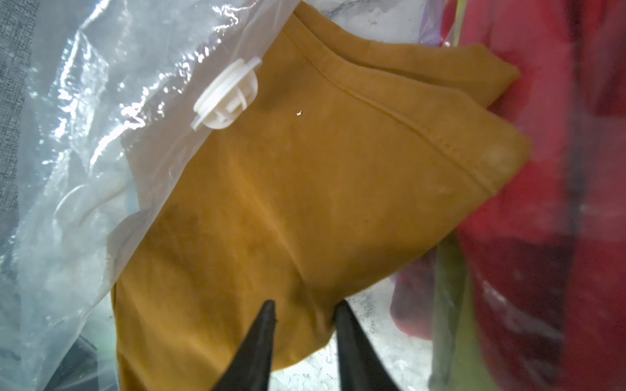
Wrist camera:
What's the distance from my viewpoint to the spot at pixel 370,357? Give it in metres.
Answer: The camera is 0.066 meters from the spot at pixel 370,357.
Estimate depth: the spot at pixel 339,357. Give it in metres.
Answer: Looks like 0.088 meters.
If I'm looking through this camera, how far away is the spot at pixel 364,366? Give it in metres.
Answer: It's roughly 0.064 meters from the lens.
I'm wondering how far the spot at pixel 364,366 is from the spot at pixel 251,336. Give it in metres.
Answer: Estimated: 0.037 meters.
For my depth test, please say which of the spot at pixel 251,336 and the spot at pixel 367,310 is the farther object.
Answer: Farther: the spot at pixel 367,310
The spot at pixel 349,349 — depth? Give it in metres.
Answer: Maybe 0.078 meters.
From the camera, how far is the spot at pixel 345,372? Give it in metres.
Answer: The camera is 0.082 meters from the spot at pixel 345,372.
